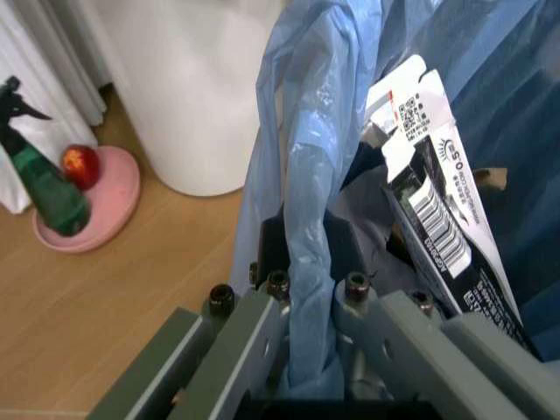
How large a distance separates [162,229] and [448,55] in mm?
527

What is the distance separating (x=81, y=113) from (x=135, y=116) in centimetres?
28.3

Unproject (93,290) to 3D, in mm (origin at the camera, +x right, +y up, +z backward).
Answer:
(-334, -107, -511)

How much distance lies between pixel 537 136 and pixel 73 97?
830mm

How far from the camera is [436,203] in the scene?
148 mm

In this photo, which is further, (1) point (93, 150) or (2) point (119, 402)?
(1) point (93, 150)

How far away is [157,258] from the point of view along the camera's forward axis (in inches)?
21.15

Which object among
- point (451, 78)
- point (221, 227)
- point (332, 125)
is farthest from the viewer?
point (221, 227)

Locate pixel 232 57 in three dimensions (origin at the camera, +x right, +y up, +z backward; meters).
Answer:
(-0.069, 0.177, -0.432)

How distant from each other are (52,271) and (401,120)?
0.635m

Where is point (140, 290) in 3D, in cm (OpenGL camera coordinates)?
(-24.6, -10.5, -50.8)

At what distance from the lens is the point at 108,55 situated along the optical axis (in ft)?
1.503

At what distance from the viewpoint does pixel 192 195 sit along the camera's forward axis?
60.6 centimetres

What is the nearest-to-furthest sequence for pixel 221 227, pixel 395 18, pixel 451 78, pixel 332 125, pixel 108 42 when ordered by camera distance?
pixel 332 125 < pixel 395 18 < pixel 451 78 < pixel 108 42 < pixel 221 227

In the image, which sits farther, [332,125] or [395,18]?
[395,18]

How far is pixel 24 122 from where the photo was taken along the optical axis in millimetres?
518

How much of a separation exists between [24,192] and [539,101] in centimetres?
81.0

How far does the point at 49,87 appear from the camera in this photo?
57.6 centimetres

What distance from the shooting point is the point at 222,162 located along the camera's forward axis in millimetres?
547

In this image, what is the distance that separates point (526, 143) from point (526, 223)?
0.142 ft

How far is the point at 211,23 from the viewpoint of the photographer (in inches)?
15.41

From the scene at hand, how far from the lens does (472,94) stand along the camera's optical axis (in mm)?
195

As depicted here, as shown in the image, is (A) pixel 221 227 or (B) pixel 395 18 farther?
(A) pixel 221 227
